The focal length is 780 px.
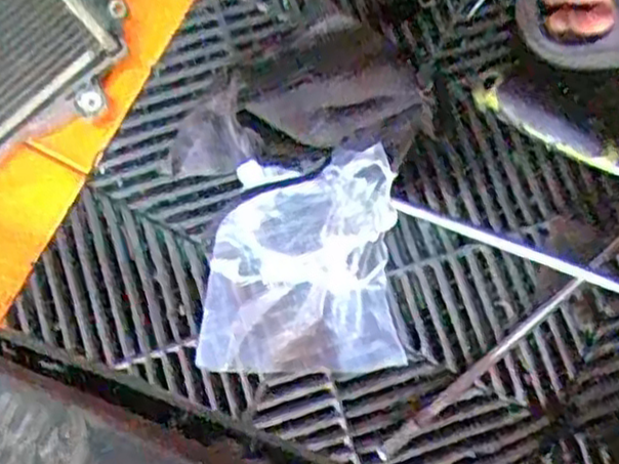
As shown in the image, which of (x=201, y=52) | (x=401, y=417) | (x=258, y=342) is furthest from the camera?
(x=201, y=52)

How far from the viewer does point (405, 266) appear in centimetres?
60.3

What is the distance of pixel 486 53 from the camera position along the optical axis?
638 millimetres

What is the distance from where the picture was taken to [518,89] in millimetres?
620

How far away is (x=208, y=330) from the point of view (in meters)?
0.521

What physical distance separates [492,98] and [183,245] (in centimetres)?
27.4

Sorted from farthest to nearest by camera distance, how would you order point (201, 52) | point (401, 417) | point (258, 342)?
point (201, 52) > point (401, 417) > point (258, 342)

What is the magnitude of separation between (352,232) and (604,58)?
261 mm

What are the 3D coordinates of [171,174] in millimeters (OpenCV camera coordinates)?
(-110, -46, 622)

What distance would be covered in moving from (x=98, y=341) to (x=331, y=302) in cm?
19.3

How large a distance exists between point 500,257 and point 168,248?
263 millimetres

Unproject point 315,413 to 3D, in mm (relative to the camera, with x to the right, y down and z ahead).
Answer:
(4, 136, 583)

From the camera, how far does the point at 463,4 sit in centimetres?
65.4

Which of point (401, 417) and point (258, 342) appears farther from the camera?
point (401, 417)

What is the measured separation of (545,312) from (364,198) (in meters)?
0.158

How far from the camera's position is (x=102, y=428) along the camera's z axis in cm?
17.4

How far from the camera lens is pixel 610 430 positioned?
0.562 meters

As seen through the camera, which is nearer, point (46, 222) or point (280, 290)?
point (280, 290)

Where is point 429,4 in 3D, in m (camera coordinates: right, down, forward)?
(0.101, -0.191, 0.647)

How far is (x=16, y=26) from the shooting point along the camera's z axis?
567 mm

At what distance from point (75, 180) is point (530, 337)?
39.6 cm

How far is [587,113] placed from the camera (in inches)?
23.69

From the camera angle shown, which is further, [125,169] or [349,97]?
[125,169]
